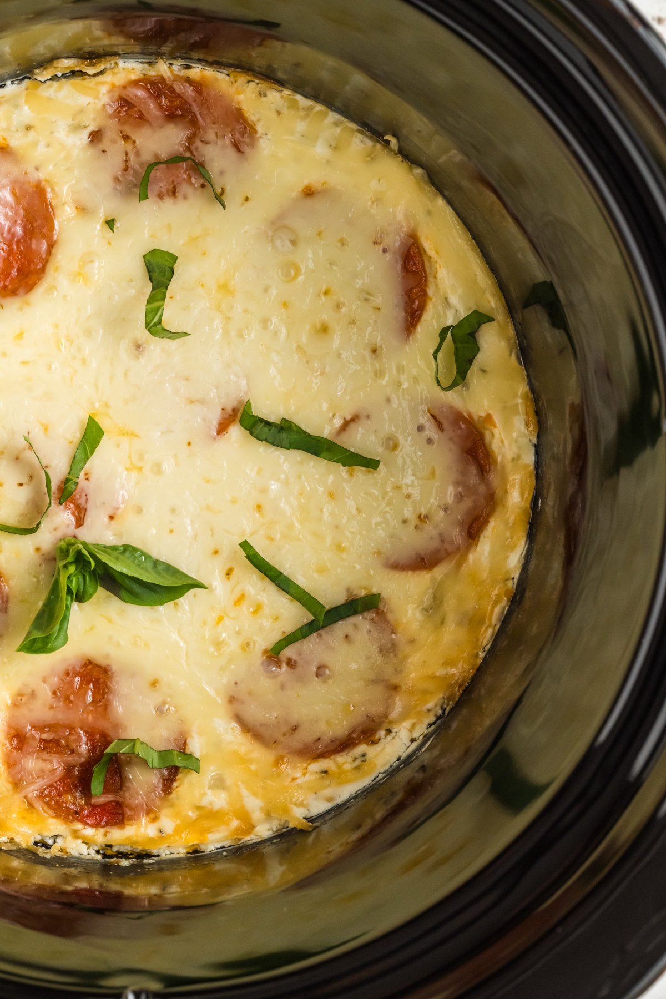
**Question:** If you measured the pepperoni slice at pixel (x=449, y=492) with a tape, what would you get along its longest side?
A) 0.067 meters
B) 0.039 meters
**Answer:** B

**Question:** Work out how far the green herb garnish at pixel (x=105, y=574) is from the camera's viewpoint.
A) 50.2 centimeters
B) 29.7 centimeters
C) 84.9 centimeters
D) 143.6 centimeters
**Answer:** B

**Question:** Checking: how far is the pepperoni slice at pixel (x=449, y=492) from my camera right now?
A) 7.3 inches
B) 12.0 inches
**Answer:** B

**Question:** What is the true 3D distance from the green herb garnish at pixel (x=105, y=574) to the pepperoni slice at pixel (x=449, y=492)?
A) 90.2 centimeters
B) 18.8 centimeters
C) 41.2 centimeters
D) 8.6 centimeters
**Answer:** D

